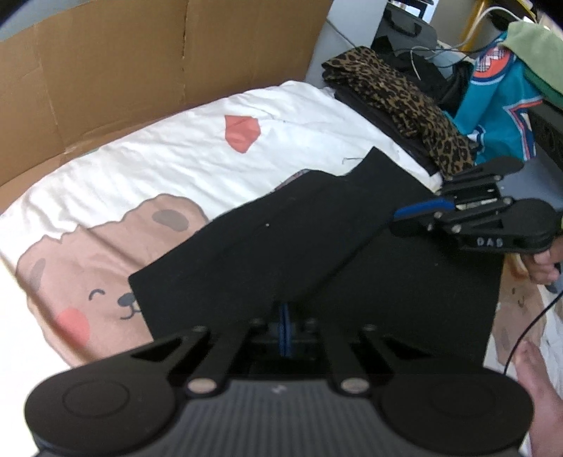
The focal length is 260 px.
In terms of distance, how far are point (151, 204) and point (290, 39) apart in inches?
13.38

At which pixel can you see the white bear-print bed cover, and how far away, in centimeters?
(175, 158), 26.9 centimeters

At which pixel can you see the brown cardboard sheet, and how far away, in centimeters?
[140, 63], 25.1 centimeters

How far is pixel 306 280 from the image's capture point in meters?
0.176

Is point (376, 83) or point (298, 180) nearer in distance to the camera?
point (298, 180)

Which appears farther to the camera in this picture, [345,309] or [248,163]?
[248,163]

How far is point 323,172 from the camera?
0.223 meters

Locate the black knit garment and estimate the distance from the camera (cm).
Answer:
(316, 238), 19.0 cm

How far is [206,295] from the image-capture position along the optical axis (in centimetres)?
16.7

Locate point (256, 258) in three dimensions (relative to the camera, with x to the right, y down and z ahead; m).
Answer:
(-0.015, 0.006, 0.178)

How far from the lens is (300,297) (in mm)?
172

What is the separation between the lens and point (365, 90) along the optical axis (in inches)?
13.73

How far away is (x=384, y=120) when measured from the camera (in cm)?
36.2

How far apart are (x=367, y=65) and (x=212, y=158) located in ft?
1.130

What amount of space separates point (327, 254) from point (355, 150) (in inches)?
7.82

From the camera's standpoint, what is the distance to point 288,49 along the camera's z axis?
0.337 metres

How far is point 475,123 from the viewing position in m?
0.384

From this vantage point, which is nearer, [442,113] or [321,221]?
[321,221]

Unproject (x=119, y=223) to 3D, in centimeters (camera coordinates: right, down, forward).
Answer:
(-15.0, -2.5, 21.1)

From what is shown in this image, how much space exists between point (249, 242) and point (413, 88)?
45.1cm
